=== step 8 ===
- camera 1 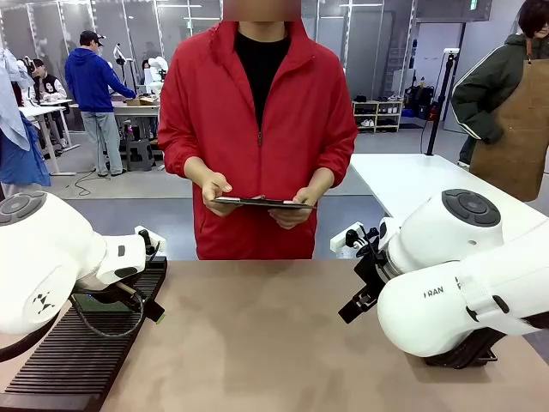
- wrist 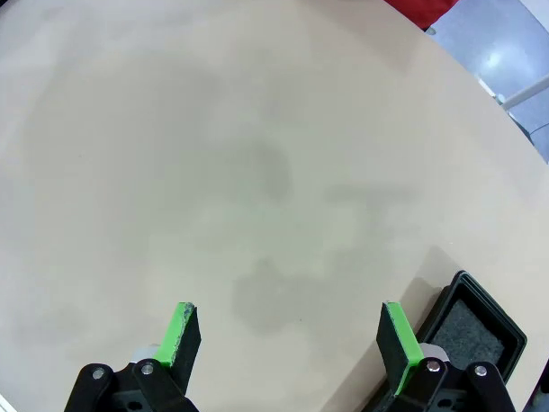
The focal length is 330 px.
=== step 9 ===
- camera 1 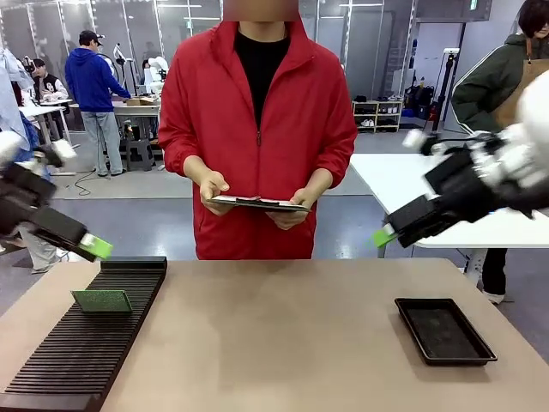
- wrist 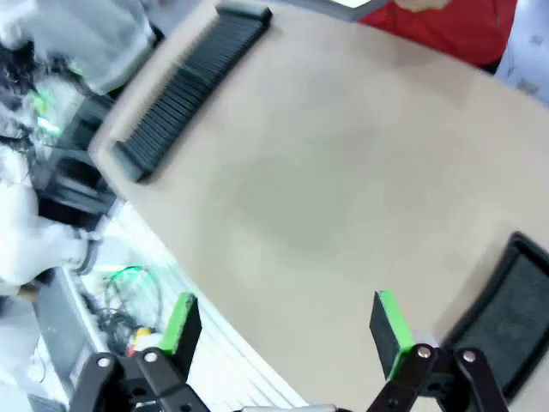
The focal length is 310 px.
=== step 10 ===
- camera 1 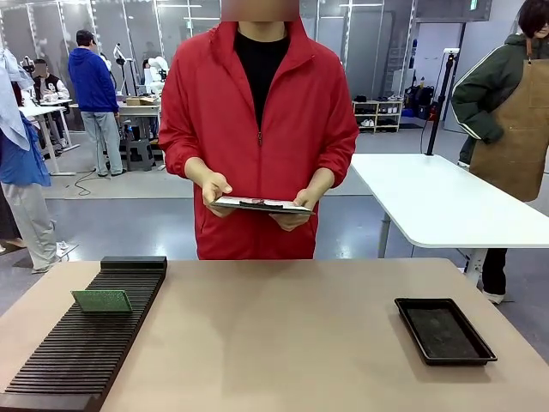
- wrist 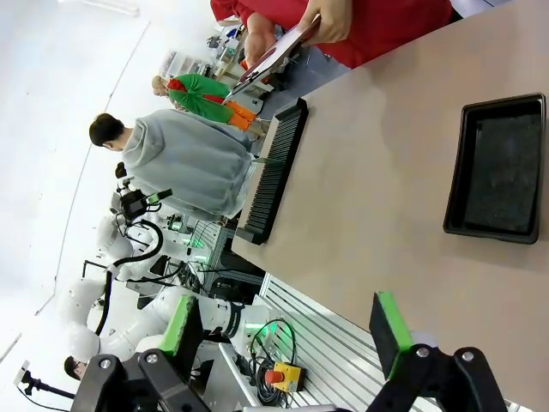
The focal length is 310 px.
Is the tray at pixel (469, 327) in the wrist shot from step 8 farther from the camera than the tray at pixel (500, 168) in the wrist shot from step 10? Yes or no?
No.
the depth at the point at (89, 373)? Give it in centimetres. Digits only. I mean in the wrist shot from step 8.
8.1
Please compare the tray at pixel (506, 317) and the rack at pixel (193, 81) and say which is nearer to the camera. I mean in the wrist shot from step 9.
tray
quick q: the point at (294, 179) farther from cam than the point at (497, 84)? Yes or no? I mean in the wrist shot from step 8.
No.
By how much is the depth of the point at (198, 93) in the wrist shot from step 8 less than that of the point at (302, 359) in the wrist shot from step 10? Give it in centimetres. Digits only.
55.5
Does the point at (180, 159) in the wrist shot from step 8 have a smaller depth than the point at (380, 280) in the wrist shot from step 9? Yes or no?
Yes.
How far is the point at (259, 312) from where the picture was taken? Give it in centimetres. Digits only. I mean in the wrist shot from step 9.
46.5
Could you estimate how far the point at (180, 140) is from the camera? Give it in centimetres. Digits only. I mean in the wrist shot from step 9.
64.4
